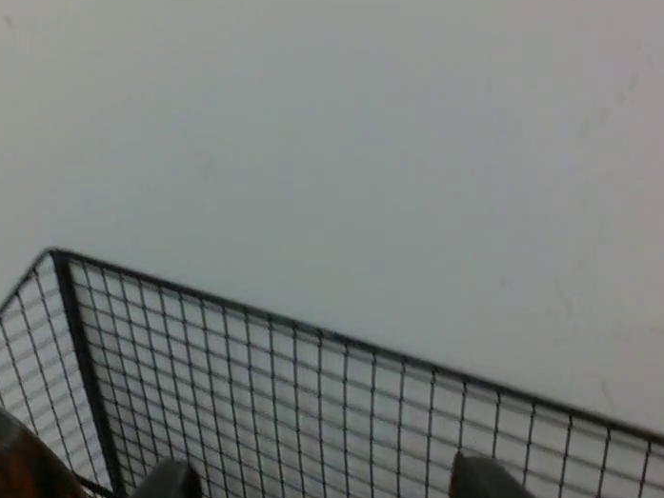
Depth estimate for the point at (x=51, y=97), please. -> Maybe 0.407 metres.
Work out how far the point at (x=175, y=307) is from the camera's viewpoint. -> The point at (x=175, y=307) sits about 0.432 metres away.
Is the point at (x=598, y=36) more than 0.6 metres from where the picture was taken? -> No
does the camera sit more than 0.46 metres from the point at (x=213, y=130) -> No
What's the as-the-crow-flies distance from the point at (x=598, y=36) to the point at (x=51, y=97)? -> Straight line: 0.259 metres.
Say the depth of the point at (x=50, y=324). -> Looks like 0.508 metres.
